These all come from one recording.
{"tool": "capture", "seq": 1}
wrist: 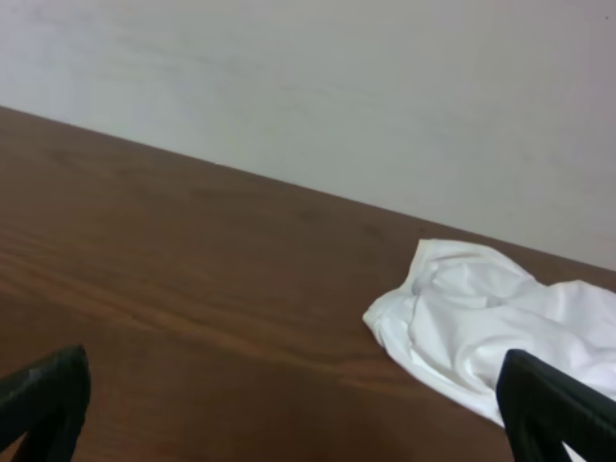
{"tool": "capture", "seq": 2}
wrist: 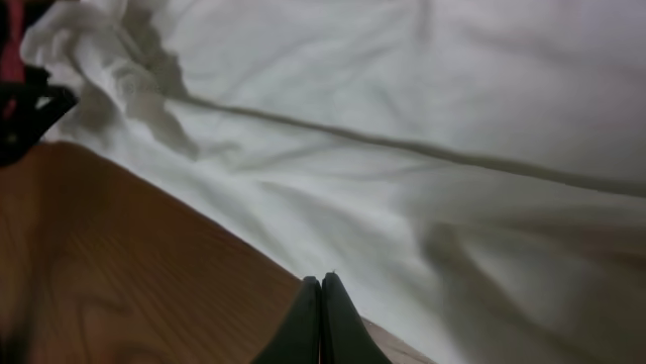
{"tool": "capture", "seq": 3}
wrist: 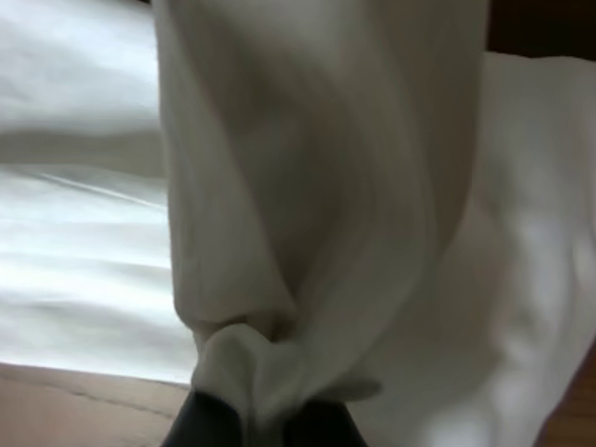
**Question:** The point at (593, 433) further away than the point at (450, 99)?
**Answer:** Yes.

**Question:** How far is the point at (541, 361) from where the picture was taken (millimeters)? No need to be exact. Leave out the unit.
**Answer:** 210

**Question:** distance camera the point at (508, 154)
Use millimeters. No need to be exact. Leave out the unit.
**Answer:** 176

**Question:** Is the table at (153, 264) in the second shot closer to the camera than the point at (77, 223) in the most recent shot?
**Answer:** No.

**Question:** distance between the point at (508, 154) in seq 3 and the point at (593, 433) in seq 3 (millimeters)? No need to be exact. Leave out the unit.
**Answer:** 144

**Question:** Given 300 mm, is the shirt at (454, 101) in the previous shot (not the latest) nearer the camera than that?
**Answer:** Yes.

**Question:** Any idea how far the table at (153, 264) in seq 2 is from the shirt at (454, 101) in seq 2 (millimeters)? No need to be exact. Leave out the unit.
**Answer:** 235

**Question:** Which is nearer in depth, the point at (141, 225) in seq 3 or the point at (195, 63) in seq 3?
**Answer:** point at (195, 63) in seq 3

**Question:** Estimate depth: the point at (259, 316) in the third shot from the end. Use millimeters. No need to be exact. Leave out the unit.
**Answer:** 363

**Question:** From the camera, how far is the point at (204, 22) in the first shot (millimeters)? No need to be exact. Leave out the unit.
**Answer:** 535

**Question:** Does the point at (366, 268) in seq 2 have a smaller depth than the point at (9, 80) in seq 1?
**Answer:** Yes.

